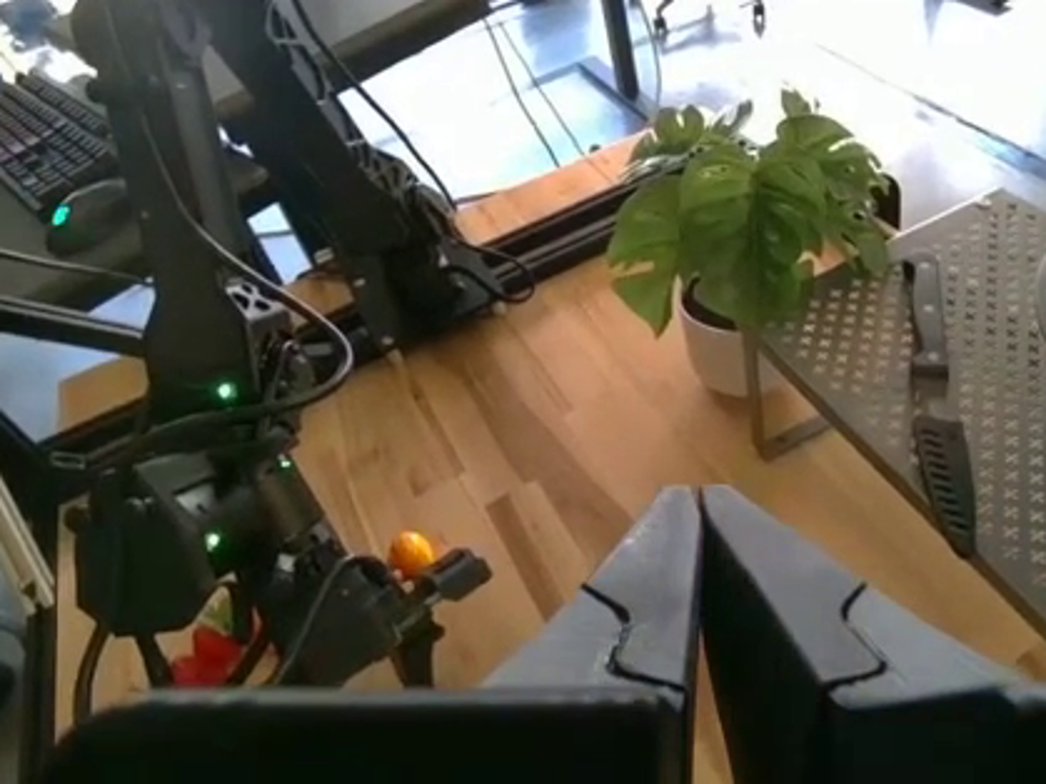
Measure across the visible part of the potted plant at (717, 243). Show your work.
Real size: about 17.2 cm
Opposite edges: (643, 318), (838, 124)
Apparent size = sqrt((838 - 643)^2 + (318 - 124)^2) = 275 px
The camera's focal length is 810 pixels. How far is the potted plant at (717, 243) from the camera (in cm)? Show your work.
Depth = focal length * real size / apparent size = 810 * 17.2 / 275 = 50.7 cm
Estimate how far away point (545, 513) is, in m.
0.592
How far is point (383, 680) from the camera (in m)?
0.515
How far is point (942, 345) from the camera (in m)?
0.445
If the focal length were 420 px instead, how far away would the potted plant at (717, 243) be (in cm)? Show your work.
Depth = focal length * real size / apparent size = 420 * 17.2 / 275 = 26.3 cm
